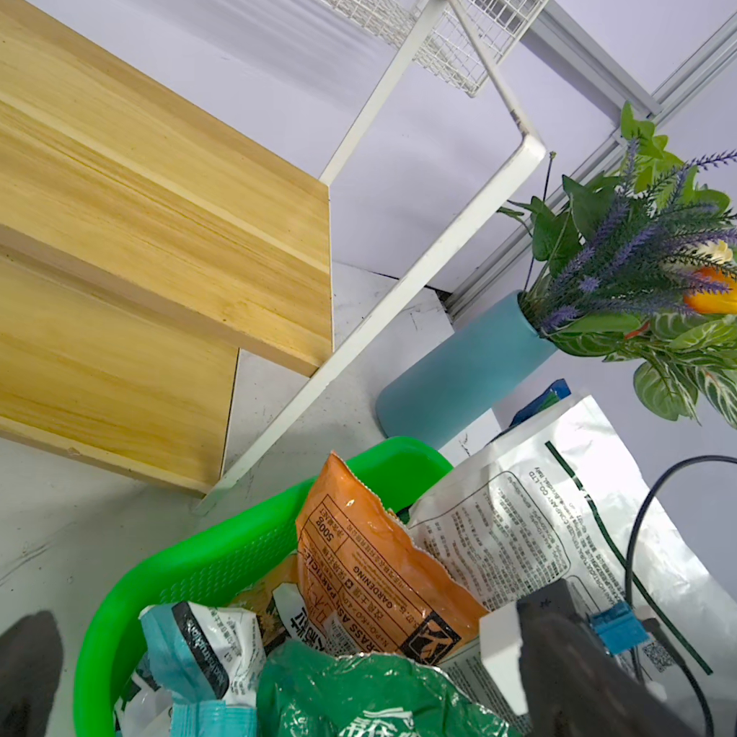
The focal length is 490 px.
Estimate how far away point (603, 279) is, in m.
0.41
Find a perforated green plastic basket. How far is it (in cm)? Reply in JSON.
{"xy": [205, 568], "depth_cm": 31.5}
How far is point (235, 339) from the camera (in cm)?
26.8
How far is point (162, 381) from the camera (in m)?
0.43
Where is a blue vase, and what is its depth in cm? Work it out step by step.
Location: (470, 373)
Edge pixels: (438, 346), (487, 409)
Apparent size = √((487 - 438)² + (409 - 346)²) = 80 px
Actual size ≈ 8.4 cm
Depth = focal length × actual size / apparent size = 490 × 8.4 / 80 = 51.5 cm
